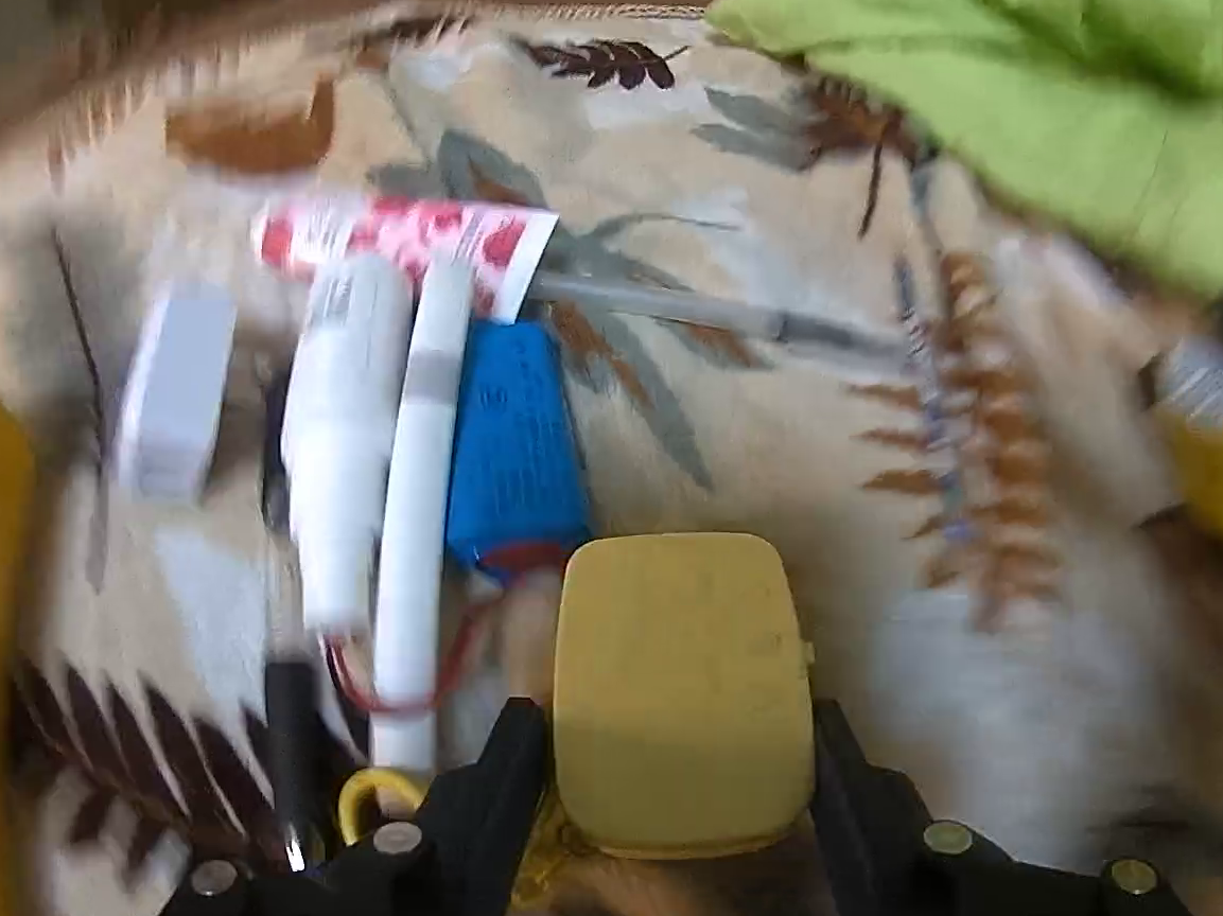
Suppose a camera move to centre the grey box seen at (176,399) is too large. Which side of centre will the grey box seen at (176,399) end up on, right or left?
right

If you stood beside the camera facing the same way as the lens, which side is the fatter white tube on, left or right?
left

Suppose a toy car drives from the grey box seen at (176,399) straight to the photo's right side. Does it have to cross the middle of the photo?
yes

